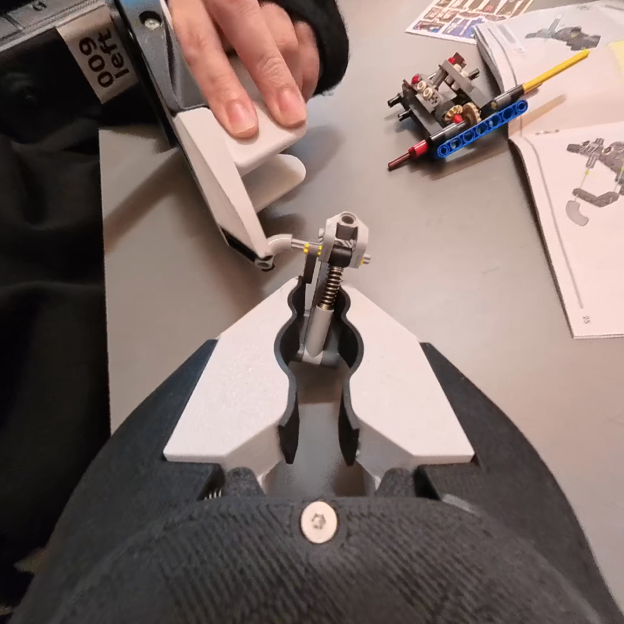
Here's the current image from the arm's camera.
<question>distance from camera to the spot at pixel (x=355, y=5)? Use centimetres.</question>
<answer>29.5 centimetres</answer>
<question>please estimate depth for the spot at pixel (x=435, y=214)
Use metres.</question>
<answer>0.184 metres</answer>
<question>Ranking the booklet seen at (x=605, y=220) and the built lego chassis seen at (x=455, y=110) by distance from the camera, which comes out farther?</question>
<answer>the built lego chassis</answer>
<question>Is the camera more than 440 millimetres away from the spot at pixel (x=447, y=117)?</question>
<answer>nope</answer>
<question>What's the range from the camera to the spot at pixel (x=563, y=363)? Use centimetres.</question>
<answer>13.8 centimetres</answer>
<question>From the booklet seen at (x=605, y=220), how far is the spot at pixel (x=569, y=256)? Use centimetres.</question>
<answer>2.9 centimetres</answer>
